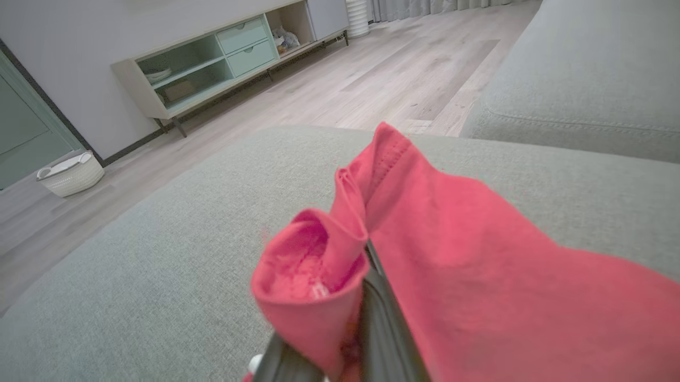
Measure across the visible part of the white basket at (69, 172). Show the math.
Actual span: about 20.7 cm
Opposite edges: (64, 160), (77, 192)
Span in pixels = sqrt((77 - 64)^2 + (192 - 160)^2) = 35 px
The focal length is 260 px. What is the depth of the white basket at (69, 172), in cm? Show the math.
Distance = focal length * actual span / span in pixels = 260 * 20.7 / 35 = 153.8 cm
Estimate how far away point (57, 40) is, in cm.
135.2
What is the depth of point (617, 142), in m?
0.299
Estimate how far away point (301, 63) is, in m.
2.502
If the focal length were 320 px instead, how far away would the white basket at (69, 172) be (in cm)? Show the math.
Distance = focal length * actual span / span in pixels = 320 * 20.7 / 35 = 189.3 cm
